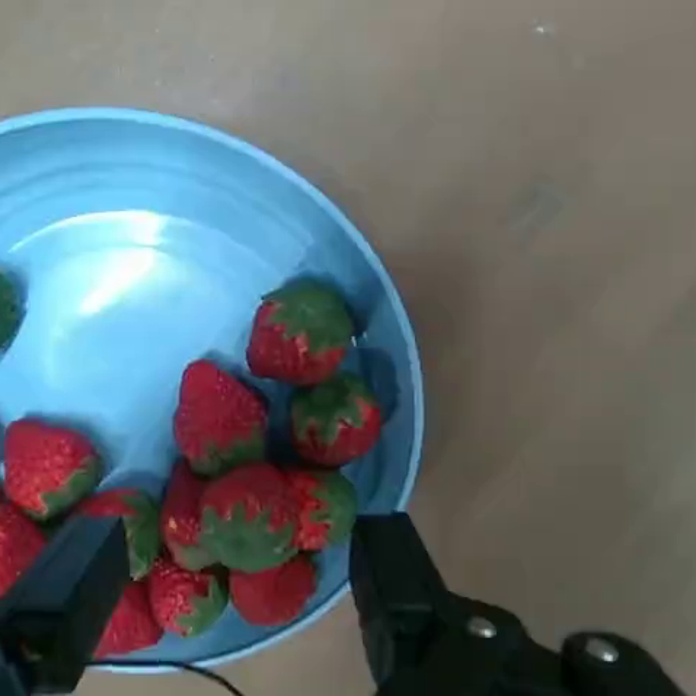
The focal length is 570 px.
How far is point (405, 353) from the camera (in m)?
0.179
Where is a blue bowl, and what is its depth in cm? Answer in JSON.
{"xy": [144, 229], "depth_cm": 18.8}
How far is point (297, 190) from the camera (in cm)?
16.4
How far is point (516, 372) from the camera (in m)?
0.209
